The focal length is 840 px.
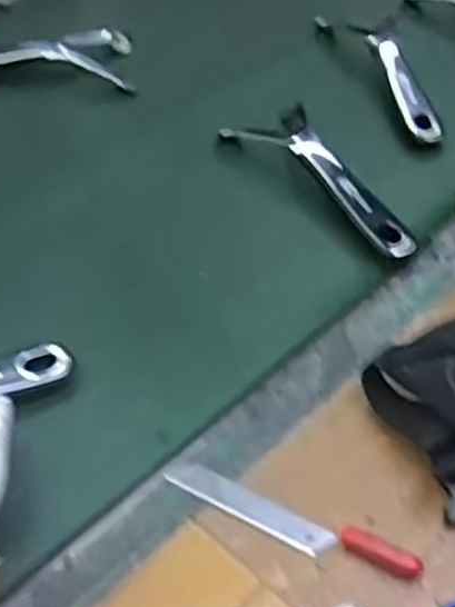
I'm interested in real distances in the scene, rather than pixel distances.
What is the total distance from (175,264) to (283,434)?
0.183m

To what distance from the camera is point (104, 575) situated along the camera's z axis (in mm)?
475

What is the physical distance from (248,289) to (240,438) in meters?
0.152

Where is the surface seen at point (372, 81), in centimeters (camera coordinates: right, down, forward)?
(13.1, -20.0, 75.7)

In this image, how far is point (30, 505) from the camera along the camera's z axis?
0.511 m

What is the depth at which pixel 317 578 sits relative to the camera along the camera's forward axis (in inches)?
18.85

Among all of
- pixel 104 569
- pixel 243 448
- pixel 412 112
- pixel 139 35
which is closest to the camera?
pixel 104 569

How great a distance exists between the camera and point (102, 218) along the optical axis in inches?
26.74

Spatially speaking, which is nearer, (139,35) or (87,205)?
(87,205)

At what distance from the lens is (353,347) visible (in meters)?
0.581

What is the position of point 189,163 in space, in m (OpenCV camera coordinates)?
(-0.032, -0.117, 0.707)

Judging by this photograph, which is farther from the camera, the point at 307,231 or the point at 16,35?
the point at 16,35

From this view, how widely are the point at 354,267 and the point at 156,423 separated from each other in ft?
0.675

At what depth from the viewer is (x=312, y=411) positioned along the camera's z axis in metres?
0.547

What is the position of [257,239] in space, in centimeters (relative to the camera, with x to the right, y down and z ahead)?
(2.4, -5.1, 67.2)

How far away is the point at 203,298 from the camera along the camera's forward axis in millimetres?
646

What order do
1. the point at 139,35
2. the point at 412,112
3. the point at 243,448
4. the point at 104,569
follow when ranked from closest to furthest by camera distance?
the point at 104,569 → the point at 243,448 → the point at 412,112 → the point at 139,35

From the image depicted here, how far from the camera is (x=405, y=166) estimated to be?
717 millimetres

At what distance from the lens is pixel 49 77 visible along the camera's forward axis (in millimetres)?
755

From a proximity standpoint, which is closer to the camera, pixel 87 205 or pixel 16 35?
pixel 87 205

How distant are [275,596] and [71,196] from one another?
368 mm

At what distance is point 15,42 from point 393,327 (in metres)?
0.454

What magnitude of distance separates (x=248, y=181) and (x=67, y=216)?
15.1cm
